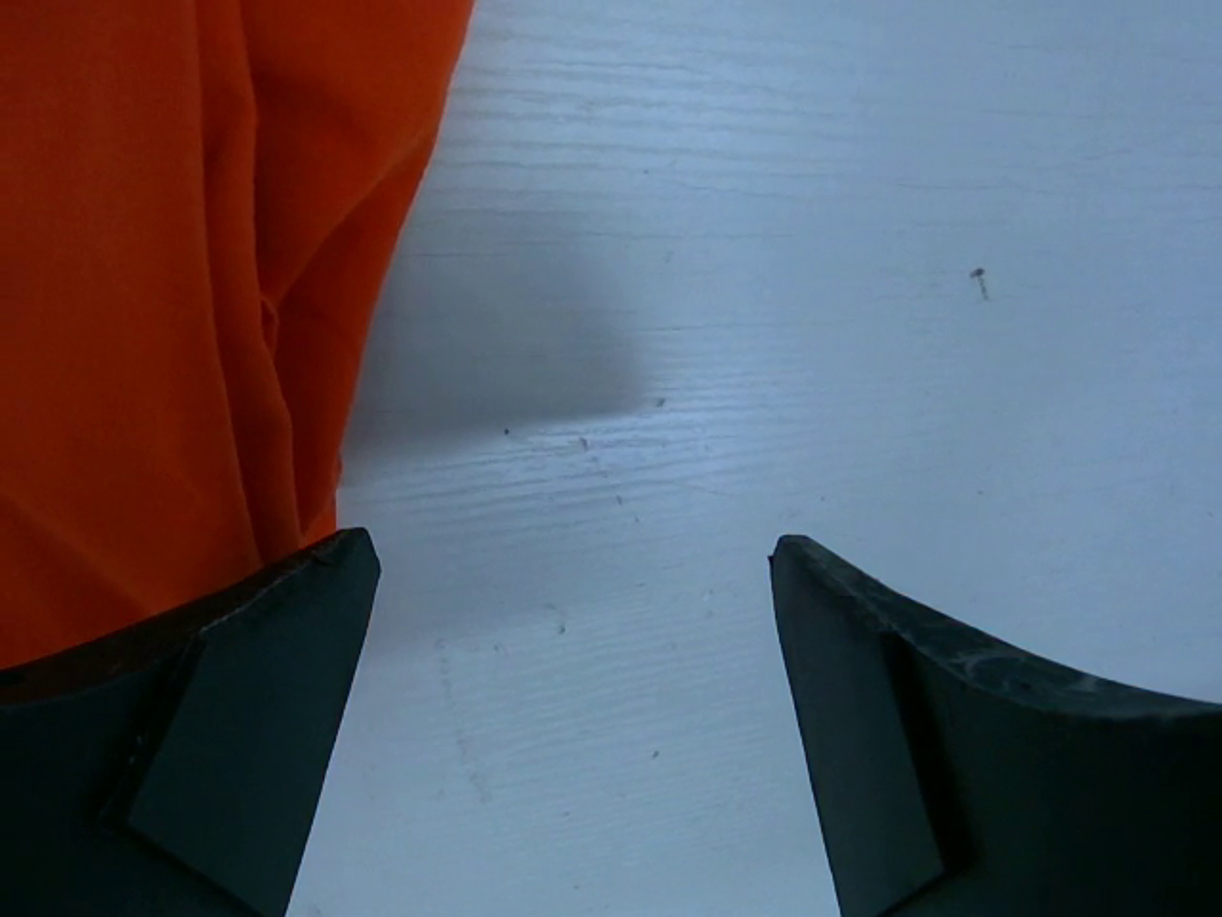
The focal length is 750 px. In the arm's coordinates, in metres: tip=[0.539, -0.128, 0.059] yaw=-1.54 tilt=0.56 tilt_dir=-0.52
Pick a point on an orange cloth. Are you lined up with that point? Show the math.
Orange cloth: at (214, 161)
Going straight down, the gripper lands at: (531, 481)
Error right in the image ≈ -0.054 m
Error up in the image ≈ 0.073 m
Image right, in the arm's axes = (cos(yaw), sin(yaw)) = (cos(-1.54), sin(-1.54)) = (0.031, -1.000)
Image up, in the arm's axes = (-sin(yaw), cos(yaw)) = (1.000, 0.031)
Move = error right * image right + error up * image up = -0.054 * (0.031, -1.000) + 0.073 * (1.000, 0.031) = (0.071, 0.056) m
Target = tip + move = (0.539, -0.128) + (0.071, 0.056) = (0.610, -0.072) m
Distance to move = sqrt(0.071^2 + 0.056^2) = 0.090 m
Lined up (within 0.02 m)? 0.090 >= 0.02, so no
